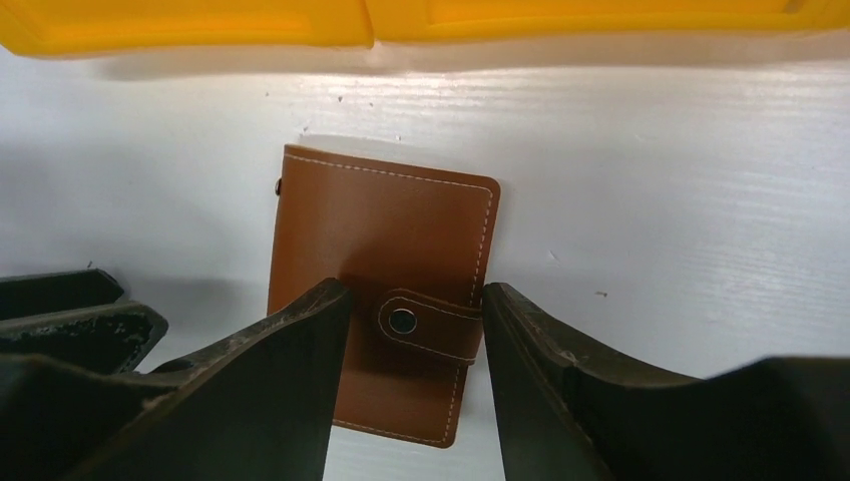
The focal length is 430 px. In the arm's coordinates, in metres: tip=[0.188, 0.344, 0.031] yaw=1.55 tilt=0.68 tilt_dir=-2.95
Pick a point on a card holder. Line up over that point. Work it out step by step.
Card holder: pixel (385, 225)
Going straight down, the gripper lands at: (416, 287)
Error right in the picture ~ -0.011 m
Error up in the picture ~ 0.022 m
Picture right, in the arm's axes = (cos(yaw), sin(yaw)) = (cos(1.55), sin(1.55)) = (0.021, 1.000)
Picture up, in the arm's axes = (-sin(yaw), cos(yaw)) = (-1.000, 0.021)
Move = error right * picture right + error up * picture up = -0.011 * (0.021, 1.000) + 0.022 * (-1.000, 0.021) = (-0.022, -0.011) m
Goal = tip + move = (0.188, 0.344) + (-0.022, -0.011) = (0.166, 0.333) m
Length of the move = sqrt((-0.022)**2 + (-0.011)**2) = 0.025 m
Lined up already (within 0.02 m)? 0.025 >= 0.02, so no
